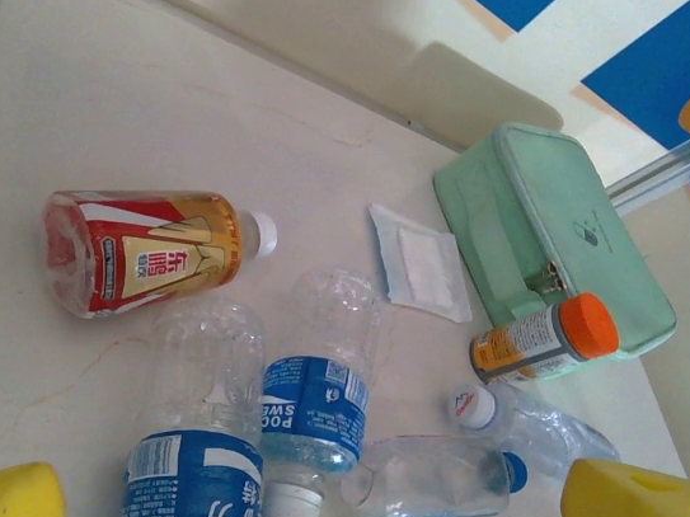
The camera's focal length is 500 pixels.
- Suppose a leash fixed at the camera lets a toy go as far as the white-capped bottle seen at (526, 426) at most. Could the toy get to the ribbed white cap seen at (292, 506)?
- yes
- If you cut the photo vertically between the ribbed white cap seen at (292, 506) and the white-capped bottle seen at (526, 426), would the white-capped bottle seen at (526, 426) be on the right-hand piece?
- yes
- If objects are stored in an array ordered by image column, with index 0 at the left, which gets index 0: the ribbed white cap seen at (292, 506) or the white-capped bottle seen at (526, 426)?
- the ribbed white cap
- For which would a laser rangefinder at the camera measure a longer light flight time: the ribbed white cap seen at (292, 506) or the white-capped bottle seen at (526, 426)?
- the white-capped bottle
